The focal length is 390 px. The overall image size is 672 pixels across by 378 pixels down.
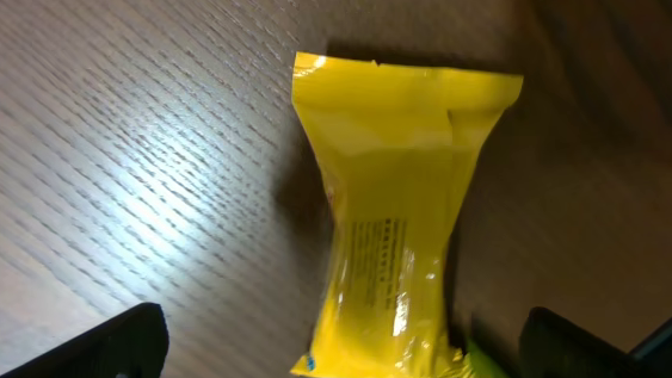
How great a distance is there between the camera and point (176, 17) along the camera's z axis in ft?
0.402

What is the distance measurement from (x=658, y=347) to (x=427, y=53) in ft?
0.514

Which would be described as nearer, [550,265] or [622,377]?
[622,377]

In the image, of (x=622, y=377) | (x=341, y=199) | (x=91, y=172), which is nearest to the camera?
(x=622, y=377)

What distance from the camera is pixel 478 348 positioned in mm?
154

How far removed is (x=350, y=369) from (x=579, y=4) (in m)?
0.141

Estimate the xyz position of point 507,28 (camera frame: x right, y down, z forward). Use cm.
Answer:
(5.6, -5.2, 12.4)

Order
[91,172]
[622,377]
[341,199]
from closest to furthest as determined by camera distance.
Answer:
[622,377] < [341,199] < [91,172]

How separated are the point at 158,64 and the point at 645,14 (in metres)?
0.159

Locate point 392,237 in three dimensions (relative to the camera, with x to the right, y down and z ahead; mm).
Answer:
(17, 15, 118)

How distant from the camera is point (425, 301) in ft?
0.406

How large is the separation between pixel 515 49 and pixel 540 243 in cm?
7.3

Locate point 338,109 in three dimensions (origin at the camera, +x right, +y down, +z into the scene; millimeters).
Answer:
(1, -23, 112)

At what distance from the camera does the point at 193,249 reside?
14.6 centimetres

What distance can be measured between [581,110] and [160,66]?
0.143 m

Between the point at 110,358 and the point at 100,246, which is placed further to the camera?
the point at 100,246

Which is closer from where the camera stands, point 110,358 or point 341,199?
point 110,358

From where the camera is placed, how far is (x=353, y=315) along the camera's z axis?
12.4 centimetres

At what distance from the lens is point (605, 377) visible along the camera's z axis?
0.065 m

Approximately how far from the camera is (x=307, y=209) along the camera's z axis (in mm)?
142

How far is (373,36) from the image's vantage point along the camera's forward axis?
12.5 cm

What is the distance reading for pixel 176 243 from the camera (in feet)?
0.477

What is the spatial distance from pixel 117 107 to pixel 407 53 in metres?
0.099
